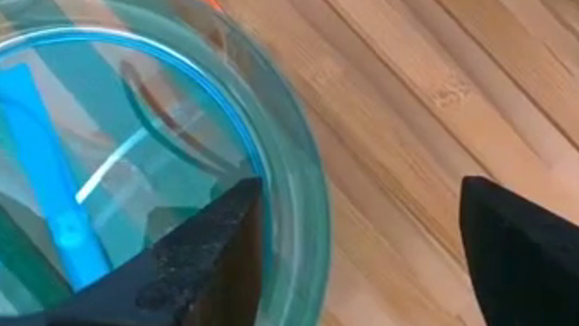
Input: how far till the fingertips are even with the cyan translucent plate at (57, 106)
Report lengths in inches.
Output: About 2.8 inches.
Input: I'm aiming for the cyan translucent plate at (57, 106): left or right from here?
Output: Confirmed: left.
